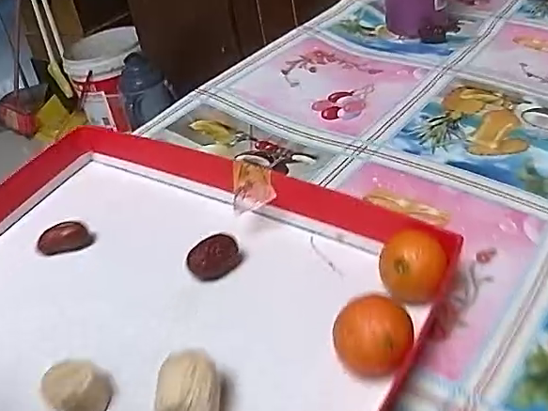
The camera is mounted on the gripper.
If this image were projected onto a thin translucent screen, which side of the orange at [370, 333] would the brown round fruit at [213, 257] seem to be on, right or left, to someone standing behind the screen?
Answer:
right
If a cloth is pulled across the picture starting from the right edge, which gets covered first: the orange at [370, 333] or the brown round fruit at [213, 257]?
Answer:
the orange
